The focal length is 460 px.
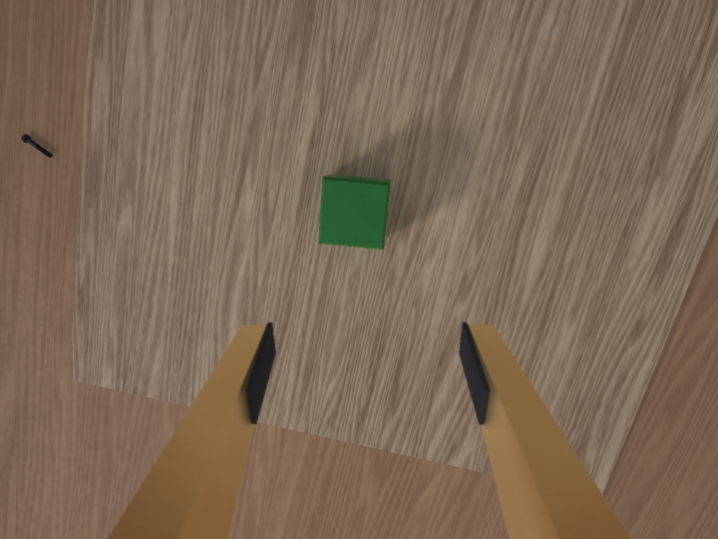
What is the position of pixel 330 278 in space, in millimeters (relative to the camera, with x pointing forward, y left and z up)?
(294, 18, -6)

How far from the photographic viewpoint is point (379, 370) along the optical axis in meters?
0.308

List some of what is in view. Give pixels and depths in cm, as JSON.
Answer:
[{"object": "bolt", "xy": [35, 145], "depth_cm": 28.5}, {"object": "cube", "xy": [354, 211], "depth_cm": 24.6}]

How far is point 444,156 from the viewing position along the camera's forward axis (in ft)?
0.890

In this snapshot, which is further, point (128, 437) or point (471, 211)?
point (128, 437)

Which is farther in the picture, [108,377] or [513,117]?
[108,377]

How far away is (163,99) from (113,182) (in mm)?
62

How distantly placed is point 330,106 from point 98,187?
157mm

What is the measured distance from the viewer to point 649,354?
29.3cm

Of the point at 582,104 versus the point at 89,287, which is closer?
the point at 582,104

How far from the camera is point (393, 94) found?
265mm

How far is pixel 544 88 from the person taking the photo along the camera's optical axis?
259mm

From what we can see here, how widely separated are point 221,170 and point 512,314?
0.671 feet

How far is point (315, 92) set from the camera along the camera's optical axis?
0.267m

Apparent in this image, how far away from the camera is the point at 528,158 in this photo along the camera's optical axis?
269mm

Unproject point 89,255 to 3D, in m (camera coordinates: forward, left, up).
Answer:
(0.301, 0.178, 0.010)

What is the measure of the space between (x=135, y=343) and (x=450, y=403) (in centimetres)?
22.0

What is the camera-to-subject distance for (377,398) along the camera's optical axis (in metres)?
0.313
